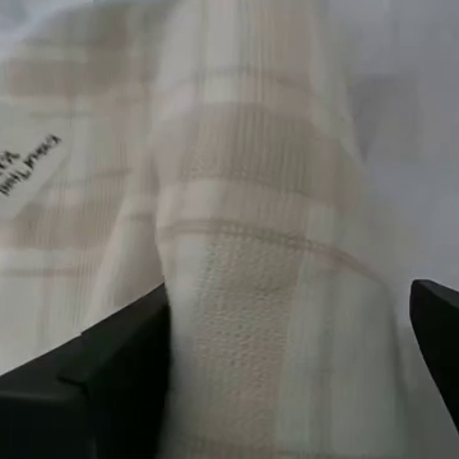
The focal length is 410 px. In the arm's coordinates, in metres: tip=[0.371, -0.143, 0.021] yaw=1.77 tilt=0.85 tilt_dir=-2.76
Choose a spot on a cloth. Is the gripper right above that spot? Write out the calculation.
Cloth: pixel (203, 196)
Going straight down, the gripper lands at: (297, 306)
Gap right in the picture ≈ -0.018 m
Gap up in the picture ≈ 0.018 m
Picture right, in the arm's axes = (cos(yaw), sin(yaw)) = (cos(1.77), sin(1.77)) = (-0.198, 0.980)
Picture up, in the arm's axes = (-sin(yaw), cos(yaw)) = (-0.980, -0.198)
Move = gap right × picture right + gap up × picture up = -0.018 × (-0.198, 0.980) + 0.018 × (-0.980, -0.198) = (-0.014, -0.021) m
New position = tip + move = (0.371, -0.143) + (-0.014, -0.021) = (0.357, -0.164) m
Distance to move = √((-0.014)² + (-0.021)²) = 0.025 m
Lined up (within 0.02 m)? 0.025 ≥ 0.02, so no
